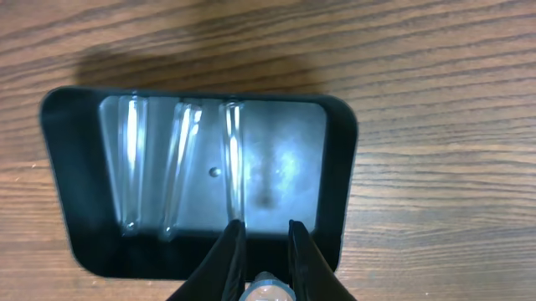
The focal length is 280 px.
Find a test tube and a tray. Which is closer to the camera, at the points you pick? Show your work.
Test tube: at (234, 159), depth ≈ 20.6 cm
Tray: at (339, 168), depth ≈ 18.4 cm
Depths: 18.4 < 20.6
Closer to the camera: tray
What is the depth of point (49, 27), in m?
0.183
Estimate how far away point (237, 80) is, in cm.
18.9
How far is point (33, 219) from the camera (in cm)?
22.8
